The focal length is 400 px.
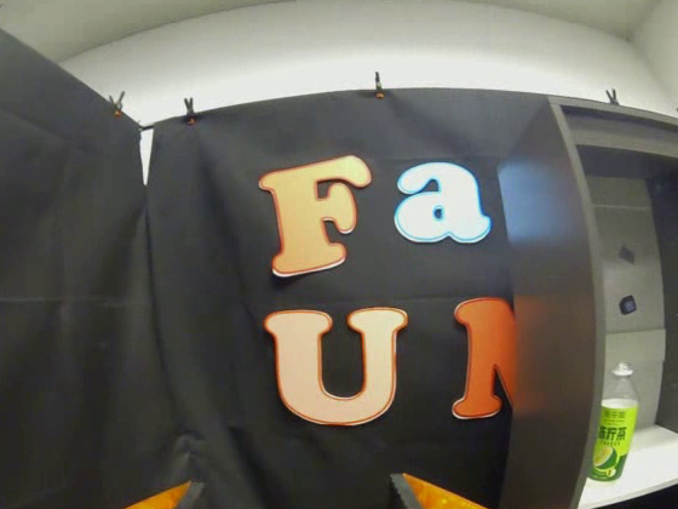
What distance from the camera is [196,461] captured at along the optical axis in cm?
79.3

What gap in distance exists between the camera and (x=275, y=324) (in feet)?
2.997

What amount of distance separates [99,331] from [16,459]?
0.365 m

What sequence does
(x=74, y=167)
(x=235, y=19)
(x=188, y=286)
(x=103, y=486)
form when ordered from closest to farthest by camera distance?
(x=103, y=486), (x=74, y=167), (x=188, y=286), (x=235, y=19)

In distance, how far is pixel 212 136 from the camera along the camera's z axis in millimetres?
1113

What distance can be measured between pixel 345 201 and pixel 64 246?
67.9cm

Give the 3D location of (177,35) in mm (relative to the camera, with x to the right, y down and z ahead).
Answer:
(-775, -1344, 1595)

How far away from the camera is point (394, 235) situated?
3.165ft

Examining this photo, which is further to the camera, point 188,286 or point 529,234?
point 188,286

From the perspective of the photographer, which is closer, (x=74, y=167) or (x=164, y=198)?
(x=74, y=167)

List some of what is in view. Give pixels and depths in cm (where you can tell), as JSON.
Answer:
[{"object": "green label", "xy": [615, 428]}, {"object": "white shelf", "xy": [666, 462]}, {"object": "grey cabinet", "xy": [551, 329], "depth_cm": 55.7}]

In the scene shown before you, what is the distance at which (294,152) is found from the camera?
1.066 metres

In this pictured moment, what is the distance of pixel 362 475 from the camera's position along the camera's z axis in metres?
0.813

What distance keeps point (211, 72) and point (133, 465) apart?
5.443 ft

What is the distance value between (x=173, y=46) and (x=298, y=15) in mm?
639

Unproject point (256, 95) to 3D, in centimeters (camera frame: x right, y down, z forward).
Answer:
(-25.8, -61.8, 118.5)

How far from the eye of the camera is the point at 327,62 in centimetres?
140.5

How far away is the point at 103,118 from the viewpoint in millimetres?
842
